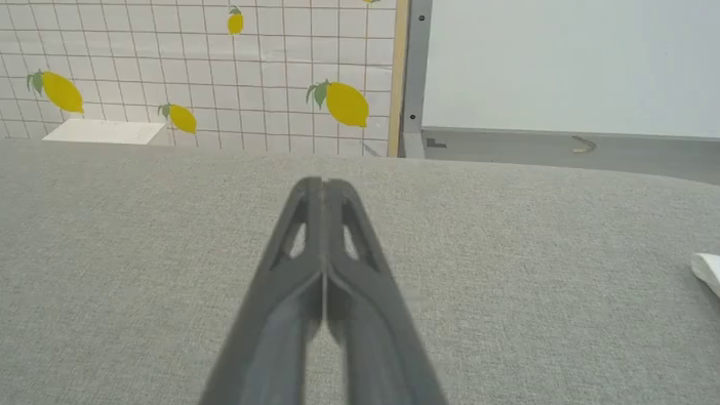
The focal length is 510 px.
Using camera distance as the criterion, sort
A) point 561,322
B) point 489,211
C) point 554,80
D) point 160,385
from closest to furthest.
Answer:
point 160,385 → point 561,322 → point 489,211 → point 554,80

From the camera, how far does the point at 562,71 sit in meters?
1.069

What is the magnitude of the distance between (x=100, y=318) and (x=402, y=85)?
0.756 m

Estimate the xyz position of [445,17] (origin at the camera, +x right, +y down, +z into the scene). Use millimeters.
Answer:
(176, -375, 1018)

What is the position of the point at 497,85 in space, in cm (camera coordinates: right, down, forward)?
(29.4, -25.0, 109.5)

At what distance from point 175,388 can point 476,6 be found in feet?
3.131

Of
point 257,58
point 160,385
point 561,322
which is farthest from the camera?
point 257,58

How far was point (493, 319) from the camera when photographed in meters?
0.293

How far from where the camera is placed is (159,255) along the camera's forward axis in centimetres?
31.9

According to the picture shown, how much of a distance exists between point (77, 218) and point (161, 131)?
68.2cm

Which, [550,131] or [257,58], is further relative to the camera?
[550,131]

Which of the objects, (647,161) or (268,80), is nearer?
(268,80)

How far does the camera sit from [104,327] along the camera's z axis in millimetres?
269

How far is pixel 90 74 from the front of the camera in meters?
0.944

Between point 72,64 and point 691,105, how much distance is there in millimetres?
1270

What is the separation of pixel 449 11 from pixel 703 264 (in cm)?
80.2

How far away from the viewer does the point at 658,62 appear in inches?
41.16

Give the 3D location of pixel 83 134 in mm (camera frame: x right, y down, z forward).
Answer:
(-553, -132, 954)

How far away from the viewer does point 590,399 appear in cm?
25.7

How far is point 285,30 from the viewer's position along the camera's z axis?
34.30 inches

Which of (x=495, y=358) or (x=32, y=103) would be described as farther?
(x=32, y=103)

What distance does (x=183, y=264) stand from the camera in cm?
31.4

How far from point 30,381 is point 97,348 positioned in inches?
1.32
